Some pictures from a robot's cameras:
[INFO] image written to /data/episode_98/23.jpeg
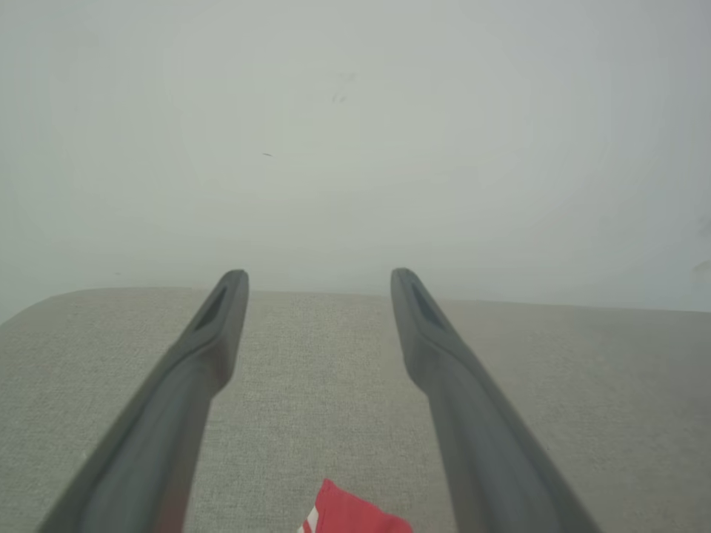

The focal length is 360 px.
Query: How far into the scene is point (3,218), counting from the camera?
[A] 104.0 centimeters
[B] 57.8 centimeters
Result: B
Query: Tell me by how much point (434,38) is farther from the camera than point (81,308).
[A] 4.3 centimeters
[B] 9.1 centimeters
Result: B
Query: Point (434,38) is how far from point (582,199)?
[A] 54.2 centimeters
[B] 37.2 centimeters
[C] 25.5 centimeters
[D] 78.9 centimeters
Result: B
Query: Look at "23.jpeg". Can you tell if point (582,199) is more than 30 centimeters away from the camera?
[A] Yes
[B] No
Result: A
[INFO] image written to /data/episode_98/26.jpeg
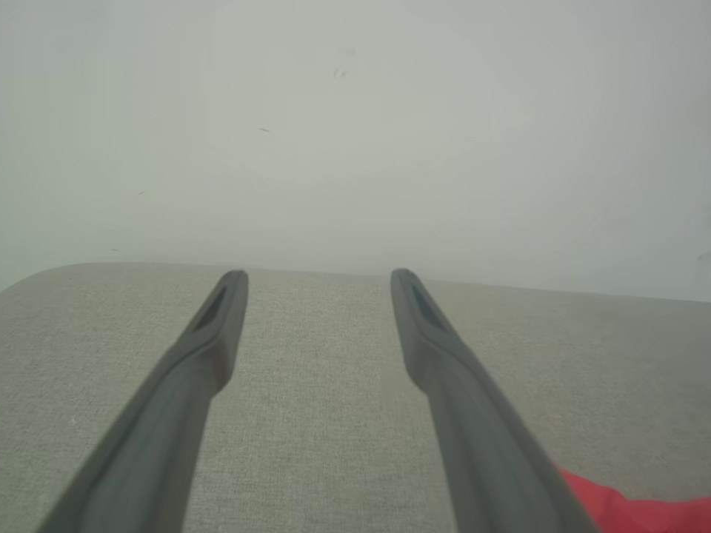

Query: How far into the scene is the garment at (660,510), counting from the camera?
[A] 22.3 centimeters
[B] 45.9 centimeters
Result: A
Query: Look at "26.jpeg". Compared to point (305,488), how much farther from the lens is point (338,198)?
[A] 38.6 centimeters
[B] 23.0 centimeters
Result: A
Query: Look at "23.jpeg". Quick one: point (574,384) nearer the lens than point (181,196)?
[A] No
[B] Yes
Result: B
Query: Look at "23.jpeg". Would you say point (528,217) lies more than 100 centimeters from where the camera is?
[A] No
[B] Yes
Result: A
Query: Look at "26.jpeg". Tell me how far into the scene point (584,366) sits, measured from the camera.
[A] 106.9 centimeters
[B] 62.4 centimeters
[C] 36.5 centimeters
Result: C
